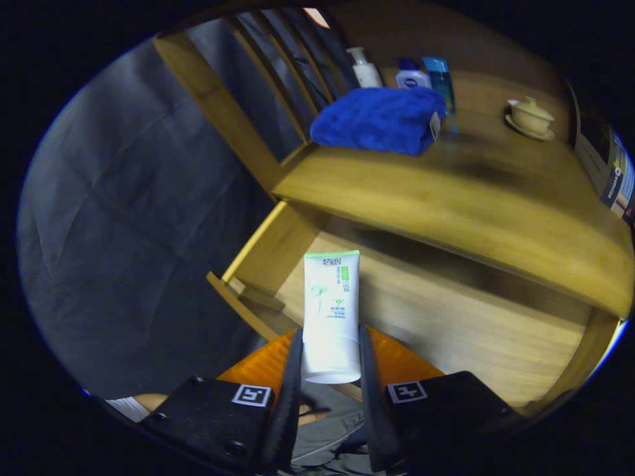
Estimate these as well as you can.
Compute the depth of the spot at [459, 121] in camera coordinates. It's about 23.9 cm away.
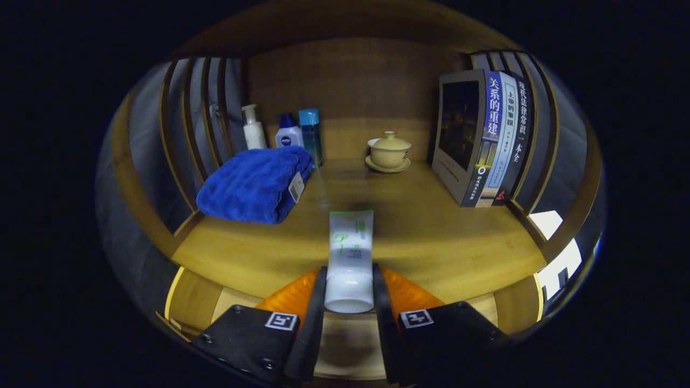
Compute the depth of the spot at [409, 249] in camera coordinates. It's about 19.4 cm away.
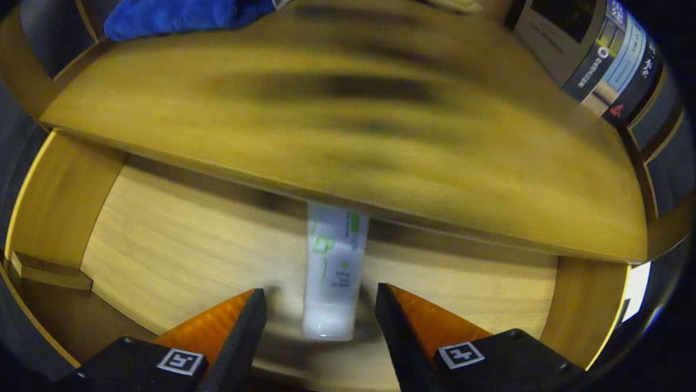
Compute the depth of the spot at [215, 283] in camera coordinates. It's about 16.2 cm away.
